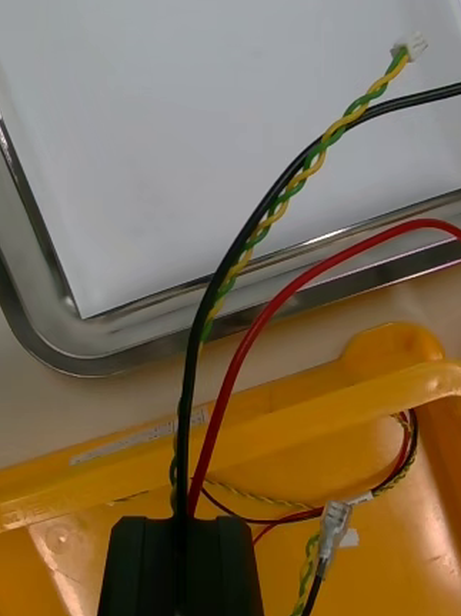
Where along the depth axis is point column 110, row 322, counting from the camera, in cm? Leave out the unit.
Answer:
27.2
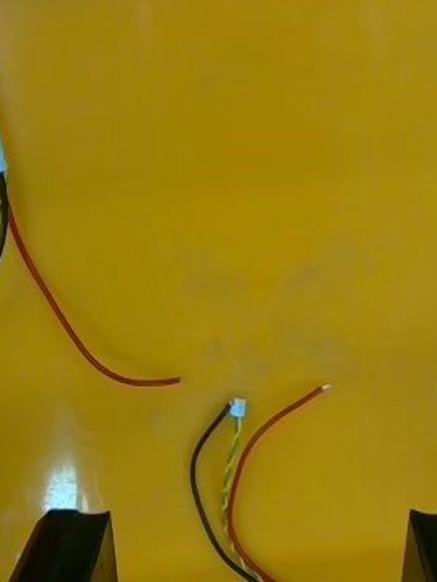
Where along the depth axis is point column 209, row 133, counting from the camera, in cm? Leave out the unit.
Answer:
20.2
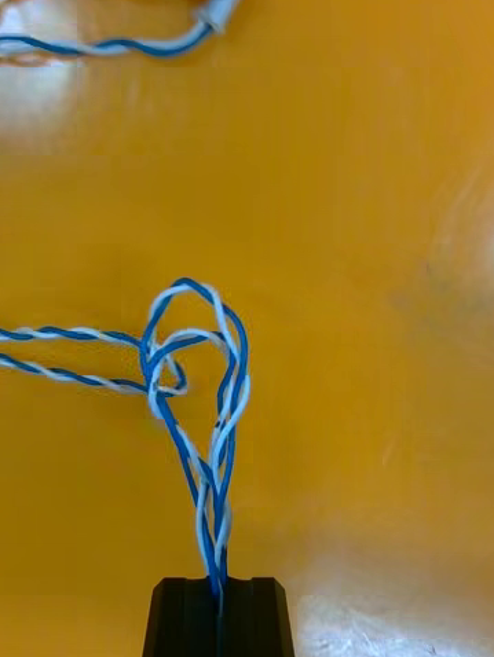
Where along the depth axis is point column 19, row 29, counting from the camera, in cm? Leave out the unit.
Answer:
10.1
